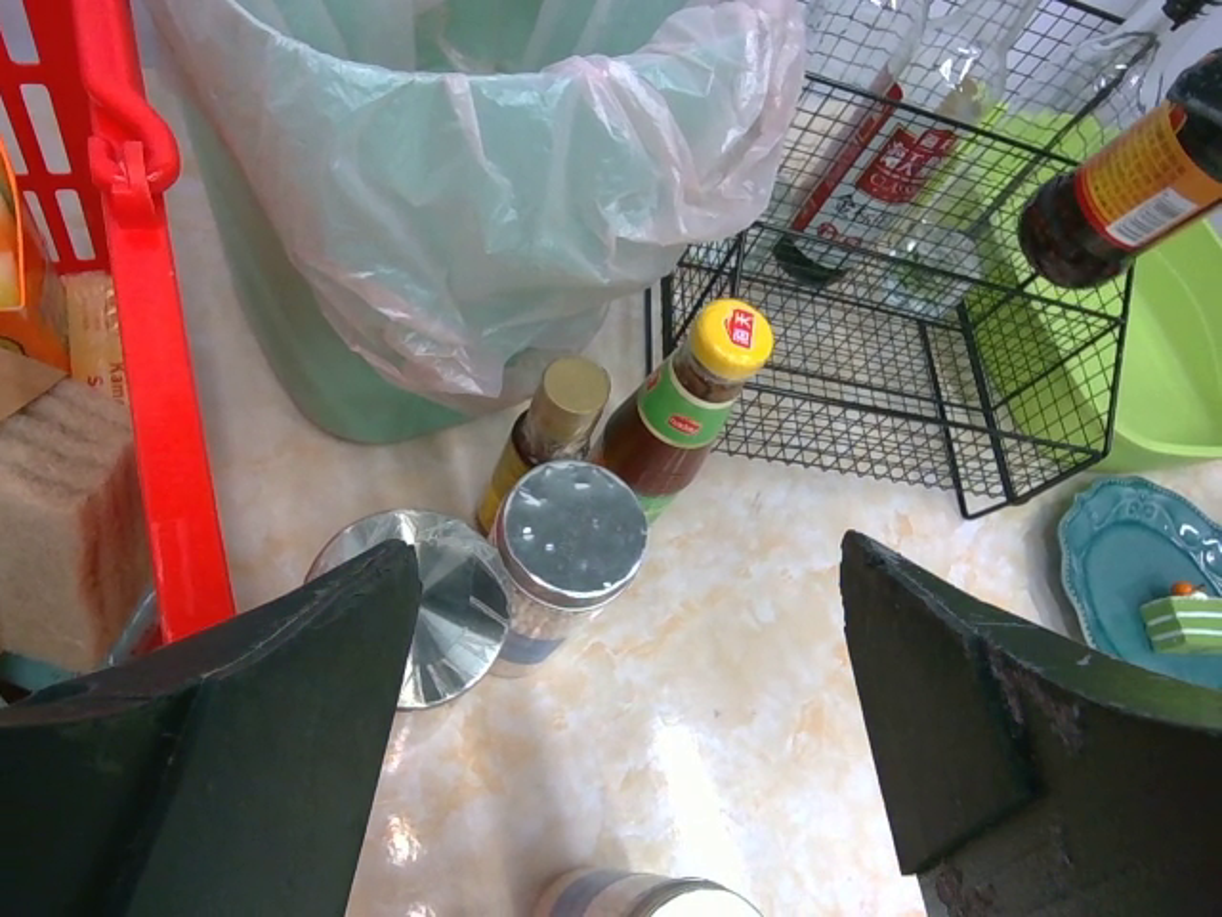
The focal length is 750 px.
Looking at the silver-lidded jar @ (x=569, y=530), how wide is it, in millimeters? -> Roughly 49 mm.
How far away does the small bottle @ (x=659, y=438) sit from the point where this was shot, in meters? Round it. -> Roughly 0.34 m.
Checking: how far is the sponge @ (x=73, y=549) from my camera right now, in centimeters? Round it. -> The camera is 23 cm from the sponge @ (x=73, y=549).
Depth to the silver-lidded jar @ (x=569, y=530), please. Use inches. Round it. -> Looks like 11 in.
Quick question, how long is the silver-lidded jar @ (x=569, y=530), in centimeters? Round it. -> About 7 cm.
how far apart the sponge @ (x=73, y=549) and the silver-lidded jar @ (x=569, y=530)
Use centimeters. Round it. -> That's roughly 16 cm.
